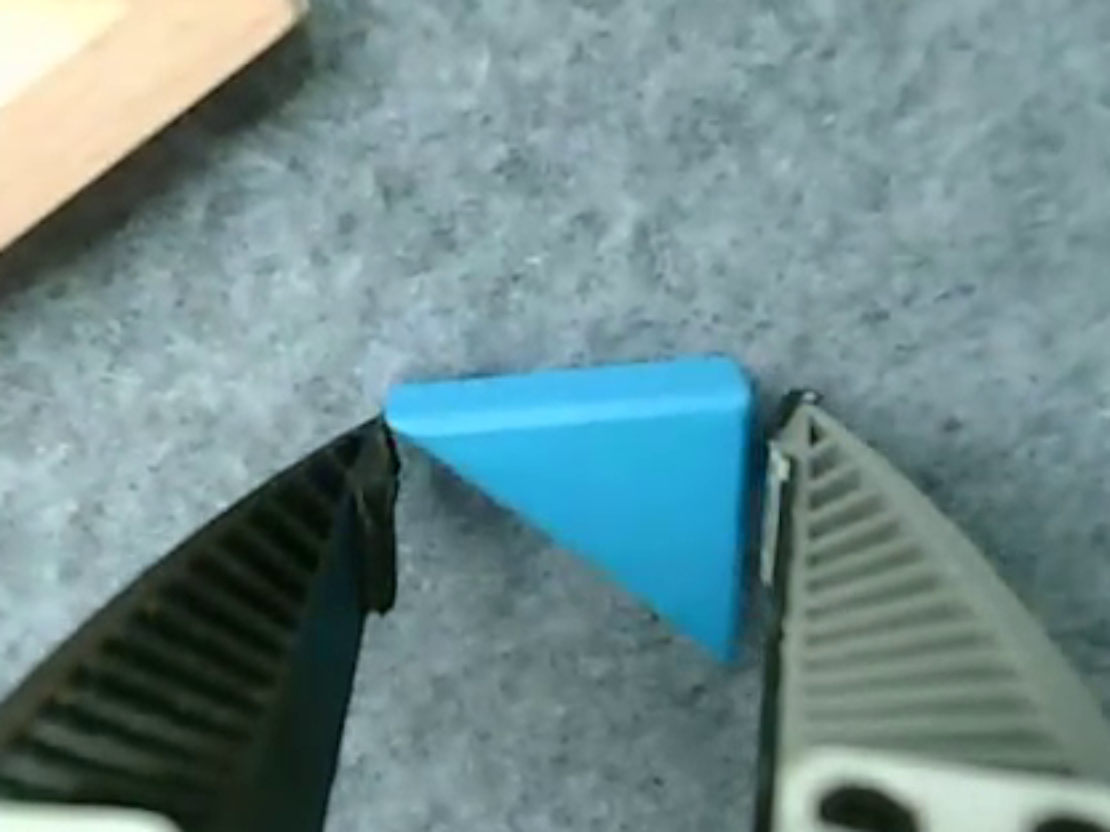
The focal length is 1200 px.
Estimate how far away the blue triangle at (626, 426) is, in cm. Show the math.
True size ≈ 2.1 cm
Endpoints: (553, 535), (672, 361)
Apparent size = √((672 - 553)² + (535 - 361)²) = 211 px
Distance from the camera = focal length · true size / apparent size = 1200 · 2.1 / 211 = 11.9 cm
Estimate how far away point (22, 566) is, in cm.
13.3
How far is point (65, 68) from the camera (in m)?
0.101
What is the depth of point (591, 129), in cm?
11.0
